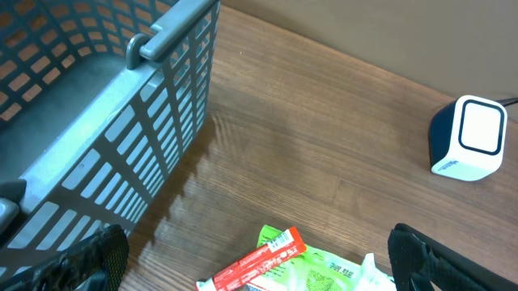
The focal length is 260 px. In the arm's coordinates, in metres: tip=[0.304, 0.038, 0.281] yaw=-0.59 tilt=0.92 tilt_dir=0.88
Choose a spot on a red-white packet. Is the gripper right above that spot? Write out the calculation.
Red-white packet: at (285, 246)
Where the gripper would land: (231, 265)
Gap right in the picture: about 0.068 m
Gap up in the picture: about 0.023 m
Picture right, in the arm's axes = (cos(yaw), sin(yaw)) = (cos(-0.59), sin(-0.59)) = (0.831, -0.556)
Picture up, in the arm's axes = (-sin(yaw), cos(yaw)) = (0.556, 0.831)
Move = gap right * picture right + gap up * picture up = 0.068 * (0.831, -0.556) + 0.023 * (0.556, 0.831) = (0.069, -0.019) m
New position = tip + move = (0.304, 0.038) + (0.069, -0.019) = (0.373, 0.019) m
Distance to move = sqrt(0.069^2 + (-0.019)^2) = 0.072 m
Lined up (within 0.02 m)? 0.072 >= 0.02, so no
